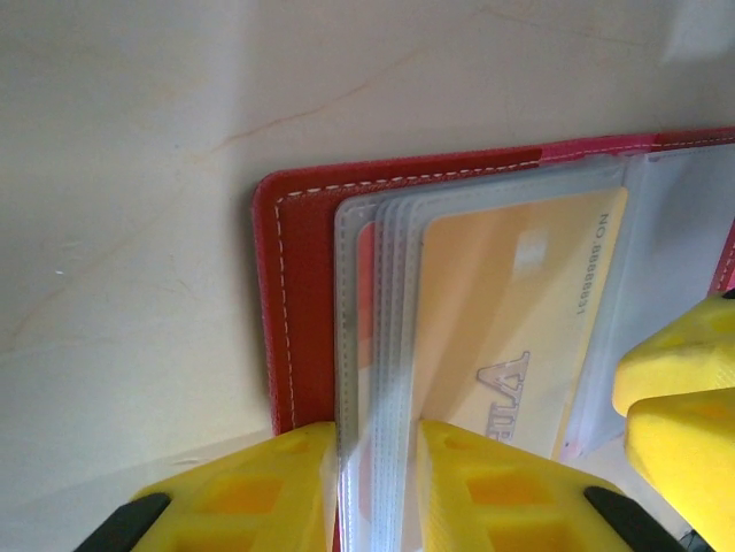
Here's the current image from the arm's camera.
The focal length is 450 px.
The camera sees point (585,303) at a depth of 114 mm.
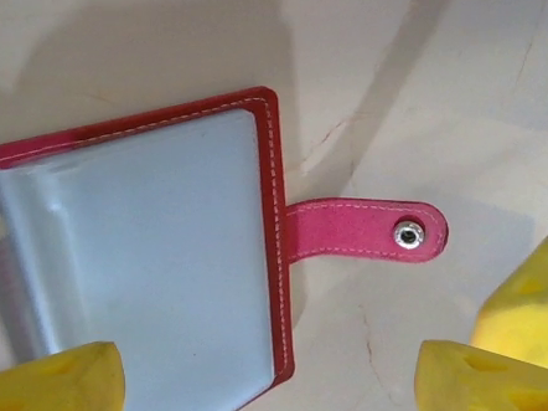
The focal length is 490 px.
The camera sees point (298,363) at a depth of 187 mm.
